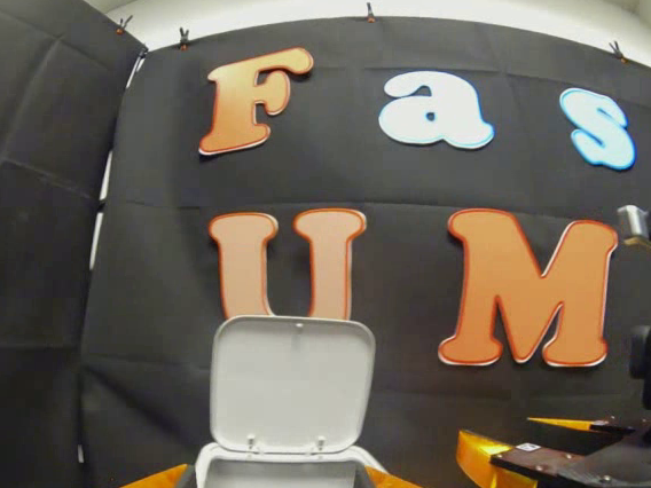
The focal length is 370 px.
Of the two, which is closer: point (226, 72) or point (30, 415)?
point (30, 415)

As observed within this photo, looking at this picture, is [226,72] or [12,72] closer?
[12,72]

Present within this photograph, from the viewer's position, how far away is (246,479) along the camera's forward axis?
415 mm

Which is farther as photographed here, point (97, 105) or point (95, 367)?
point (97, 105)

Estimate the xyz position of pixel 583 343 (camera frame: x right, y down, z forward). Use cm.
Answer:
(56.1, 20.6, 61.2)

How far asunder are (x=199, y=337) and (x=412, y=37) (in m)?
1.09

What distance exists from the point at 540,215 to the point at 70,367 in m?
1.13

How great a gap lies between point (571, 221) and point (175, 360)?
3.156 feet

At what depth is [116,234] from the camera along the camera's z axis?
823mm

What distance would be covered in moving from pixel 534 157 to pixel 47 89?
1.14m

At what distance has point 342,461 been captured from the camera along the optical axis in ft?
1.43

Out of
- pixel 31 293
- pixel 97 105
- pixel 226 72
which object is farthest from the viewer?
pixel 226 72

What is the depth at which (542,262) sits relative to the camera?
0.66 meters

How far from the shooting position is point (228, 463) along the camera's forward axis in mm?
404

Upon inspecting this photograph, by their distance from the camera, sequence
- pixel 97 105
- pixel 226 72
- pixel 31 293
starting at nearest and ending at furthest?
pixel 31 293 < pixel 97 105 < pixel 226 72

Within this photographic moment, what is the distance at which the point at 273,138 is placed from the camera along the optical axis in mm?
873

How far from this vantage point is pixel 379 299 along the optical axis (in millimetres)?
717

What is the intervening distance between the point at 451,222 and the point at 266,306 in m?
0.44

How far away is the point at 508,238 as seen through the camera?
0.68 meters

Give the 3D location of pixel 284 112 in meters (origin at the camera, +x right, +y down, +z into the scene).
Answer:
(-0.093, -0.387, 0.889)

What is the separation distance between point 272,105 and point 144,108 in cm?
39.2

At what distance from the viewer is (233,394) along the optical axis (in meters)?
0.44

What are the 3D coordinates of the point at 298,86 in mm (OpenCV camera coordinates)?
(-56, -483, 903)
